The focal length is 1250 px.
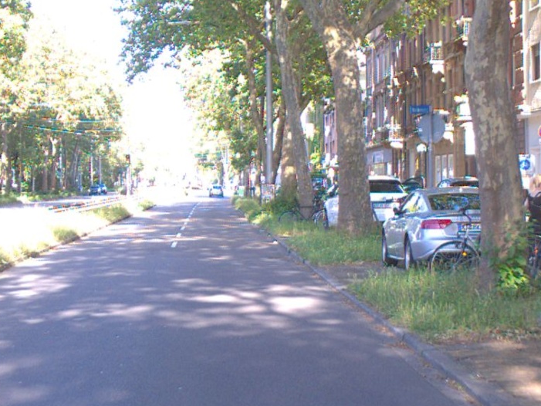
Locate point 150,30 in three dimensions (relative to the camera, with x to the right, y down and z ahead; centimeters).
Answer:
(-569, -783, 5901)

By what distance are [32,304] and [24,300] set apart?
63 cm

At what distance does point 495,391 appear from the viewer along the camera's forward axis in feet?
29.1

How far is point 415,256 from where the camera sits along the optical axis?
64.8 ft

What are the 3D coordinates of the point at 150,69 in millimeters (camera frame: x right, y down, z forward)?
(-6333, -6741, 65346)

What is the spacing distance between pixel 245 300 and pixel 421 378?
6970 mm

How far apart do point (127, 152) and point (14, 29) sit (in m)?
9.07

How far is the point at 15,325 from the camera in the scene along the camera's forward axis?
1340cm

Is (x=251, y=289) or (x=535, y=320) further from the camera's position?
(x=251, y=289)

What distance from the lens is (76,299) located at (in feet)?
54.2

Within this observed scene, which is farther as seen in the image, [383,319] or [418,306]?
[383,319]

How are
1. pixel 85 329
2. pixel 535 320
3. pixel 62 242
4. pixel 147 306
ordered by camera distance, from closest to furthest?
pixel 535 320 → pixel 85 329 → pixel 147 306 → pixel 62 242

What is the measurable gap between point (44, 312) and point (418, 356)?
211 inches

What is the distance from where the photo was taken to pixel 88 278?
20.0 meters

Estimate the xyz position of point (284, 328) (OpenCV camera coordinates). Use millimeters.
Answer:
(143, 1262, 13216)

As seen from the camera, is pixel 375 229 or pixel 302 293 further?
pixel 375 229

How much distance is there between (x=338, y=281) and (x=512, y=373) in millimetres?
9978

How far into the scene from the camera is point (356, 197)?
27.9 meters

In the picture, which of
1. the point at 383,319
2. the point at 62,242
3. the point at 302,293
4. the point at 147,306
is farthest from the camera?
the point at 62,242

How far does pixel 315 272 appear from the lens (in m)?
21.9

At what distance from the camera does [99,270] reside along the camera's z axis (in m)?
21.8

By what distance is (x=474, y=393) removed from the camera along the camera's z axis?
9.18 metres

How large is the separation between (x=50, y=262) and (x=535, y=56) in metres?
33.1
